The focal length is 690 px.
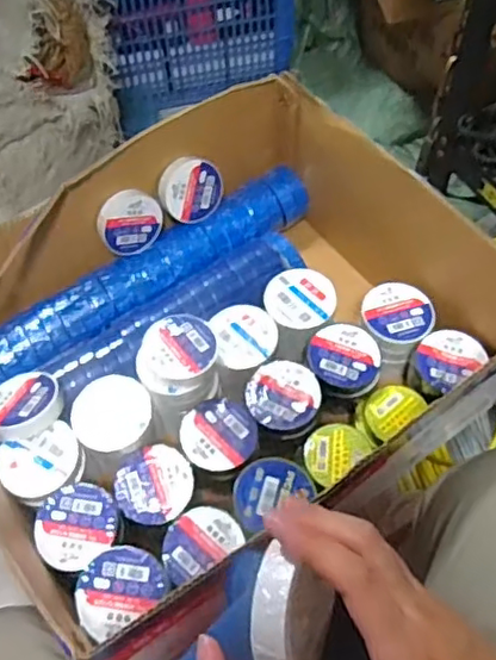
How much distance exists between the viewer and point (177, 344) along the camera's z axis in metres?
0.62

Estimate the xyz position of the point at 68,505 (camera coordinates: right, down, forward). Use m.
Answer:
(-0.146, 0.142, 0.565)

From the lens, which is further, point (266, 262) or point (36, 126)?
point (36, 126)

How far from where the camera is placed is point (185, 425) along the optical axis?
615 mm

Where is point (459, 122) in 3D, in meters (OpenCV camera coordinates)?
(0.265, -0.261, 0.863)

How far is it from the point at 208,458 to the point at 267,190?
30.4 centimetres

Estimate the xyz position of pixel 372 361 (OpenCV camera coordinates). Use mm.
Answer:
(114, 28, 642)

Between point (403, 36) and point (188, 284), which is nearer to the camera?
point (188, 284)

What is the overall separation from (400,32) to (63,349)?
1013mm

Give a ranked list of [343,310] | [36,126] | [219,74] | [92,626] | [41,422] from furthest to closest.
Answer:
1. [219,74]
2. [36,126]
3. [343,310]
4. [41,422]
5. [92,626]

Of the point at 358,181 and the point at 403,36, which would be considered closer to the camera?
the point at 358,181

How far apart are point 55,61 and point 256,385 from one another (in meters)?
0.58

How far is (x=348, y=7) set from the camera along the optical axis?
4.993 ft

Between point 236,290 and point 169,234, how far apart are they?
0.10 metres

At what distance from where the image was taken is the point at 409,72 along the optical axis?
4.494 feet

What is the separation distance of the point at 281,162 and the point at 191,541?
1.354 feet

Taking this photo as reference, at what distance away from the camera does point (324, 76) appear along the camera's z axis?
58.16 inches

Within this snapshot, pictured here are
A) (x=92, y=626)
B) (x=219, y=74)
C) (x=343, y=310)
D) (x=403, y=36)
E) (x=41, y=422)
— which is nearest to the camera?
(x=92, y=626)

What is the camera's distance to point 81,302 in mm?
691

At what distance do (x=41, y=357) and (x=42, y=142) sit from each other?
0.42m

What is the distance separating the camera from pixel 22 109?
0.91m

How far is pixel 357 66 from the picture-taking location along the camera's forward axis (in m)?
1.48

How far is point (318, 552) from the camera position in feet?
1.07
